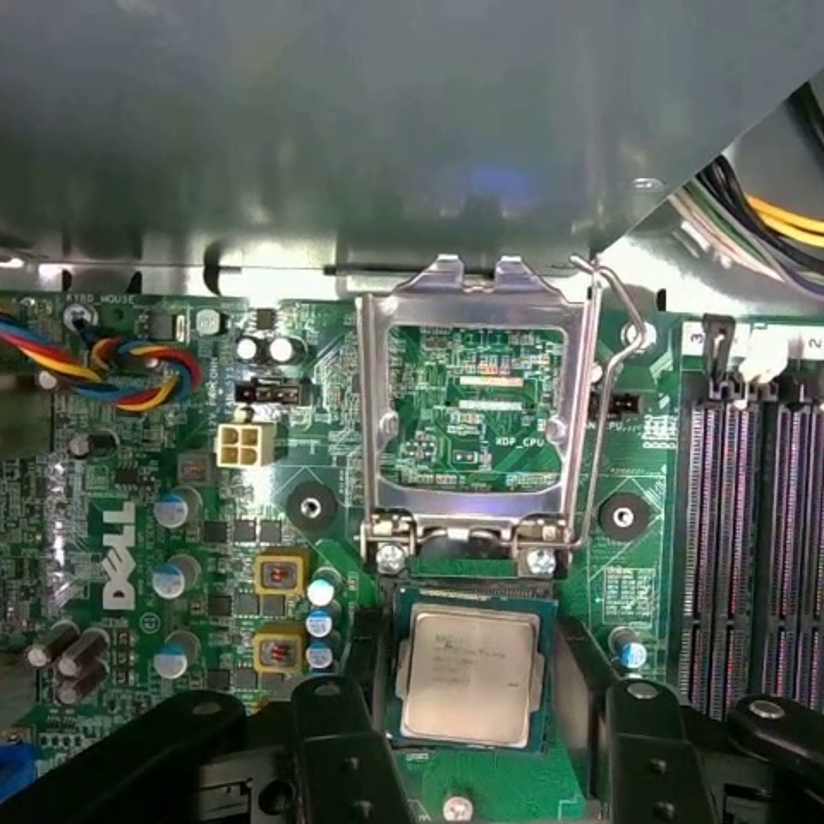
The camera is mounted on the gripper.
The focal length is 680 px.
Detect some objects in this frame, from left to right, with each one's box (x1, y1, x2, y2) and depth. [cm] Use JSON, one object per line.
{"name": "metal CPU socket bracket", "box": [357, 256, 603, 558], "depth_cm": 13.6}
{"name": "black memory slot", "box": [676, 402, 760, 718], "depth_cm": 16.0}

